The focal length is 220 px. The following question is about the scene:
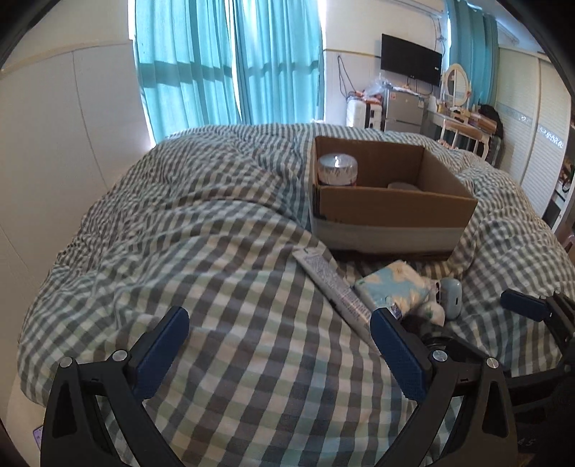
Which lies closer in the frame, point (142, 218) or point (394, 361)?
point (394, 361)

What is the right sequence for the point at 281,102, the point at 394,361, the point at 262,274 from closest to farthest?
1. the point at 394,361
2. the point at 262,274
3. the point at 281,102

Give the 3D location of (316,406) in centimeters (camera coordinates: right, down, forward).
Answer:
(2.1, 8.9, 9.8)

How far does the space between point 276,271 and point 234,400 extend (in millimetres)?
110

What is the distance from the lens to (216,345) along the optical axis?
4.57 inches

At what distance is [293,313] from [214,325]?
57 mm

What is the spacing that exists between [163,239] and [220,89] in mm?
1841

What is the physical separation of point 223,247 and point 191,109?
142.1 cm

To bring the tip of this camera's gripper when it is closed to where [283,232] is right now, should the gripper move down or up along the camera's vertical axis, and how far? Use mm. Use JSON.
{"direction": "up", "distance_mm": 49}

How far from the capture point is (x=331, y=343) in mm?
140

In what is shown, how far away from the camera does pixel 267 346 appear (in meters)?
0.123

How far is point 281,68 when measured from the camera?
177.2 centimetres

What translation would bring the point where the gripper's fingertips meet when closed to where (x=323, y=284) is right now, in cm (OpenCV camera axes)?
(3.7, -0.3, 4.7)

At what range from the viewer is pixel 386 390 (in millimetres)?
116

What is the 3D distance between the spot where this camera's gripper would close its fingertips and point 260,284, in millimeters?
38

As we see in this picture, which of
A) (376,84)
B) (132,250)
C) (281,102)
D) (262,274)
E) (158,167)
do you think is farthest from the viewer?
(281,102)

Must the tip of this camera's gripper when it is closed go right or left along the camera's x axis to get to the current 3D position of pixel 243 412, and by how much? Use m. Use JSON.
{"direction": "left", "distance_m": 0.018}

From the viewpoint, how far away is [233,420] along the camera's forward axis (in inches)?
3.40

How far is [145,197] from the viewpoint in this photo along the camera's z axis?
0.388m

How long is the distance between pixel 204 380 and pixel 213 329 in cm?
3.4

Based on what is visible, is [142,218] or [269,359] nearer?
[269,359]

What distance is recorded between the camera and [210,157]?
0.395 metres

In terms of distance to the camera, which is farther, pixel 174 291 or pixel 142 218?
pixel 142 218

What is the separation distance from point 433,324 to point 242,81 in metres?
2.541

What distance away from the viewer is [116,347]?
10.9 cm

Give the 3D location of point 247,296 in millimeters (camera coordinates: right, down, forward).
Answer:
(-23, 35, 154)

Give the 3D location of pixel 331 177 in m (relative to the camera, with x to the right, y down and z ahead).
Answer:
(0.077, -0.101, 0.311)
